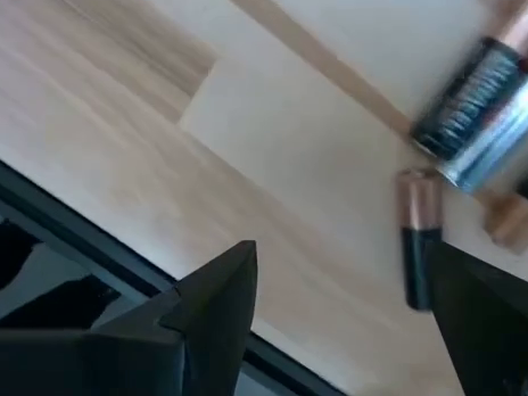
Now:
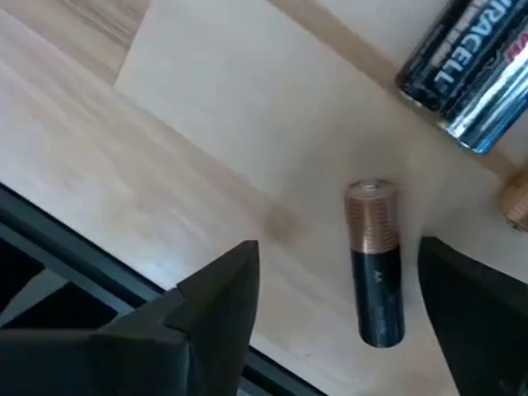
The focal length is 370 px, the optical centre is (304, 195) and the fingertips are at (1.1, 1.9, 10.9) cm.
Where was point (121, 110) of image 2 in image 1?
[181, 144]
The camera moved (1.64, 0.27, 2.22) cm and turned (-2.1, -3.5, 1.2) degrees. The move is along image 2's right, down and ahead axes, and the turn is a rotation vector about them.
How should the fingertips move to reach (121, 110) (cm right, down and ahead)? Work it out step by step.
In image 1: (181, 144)
Lens distortion: small
Corrected for the turn = (181, 144) rotated by (2.1, 3.5, -1.2) degrees = (204, 133)
Shift in x = 204 − 121 = 83 px
Pixels from centre = 204 − 304 = -100 px
Depth = (focal length × move right − pixels from centre × move ahead) / shift = (370 × 1.64 − (-100) × 2.22) / 83 = (606.8 − (-222)) / 83 = 828.8 / 83 = 10.0 cm
Right of the camera = (x − centre x) × depth / focal length = (121 − 304) × 10.0 / 370 = -4.9 cm
Down from the camera = (y − centre y) × depth / focal length = (110 − 195) × 10.0 / 370 = -2.3 cm
Offset = (right, down, depth) − fingertips = (-4.9, -2.3, 10.0) − (1.1, 1.9, 10.9) = (-6.0, -4.2, -0.9) cm
If I closed now, would that point be between the fingertips? no
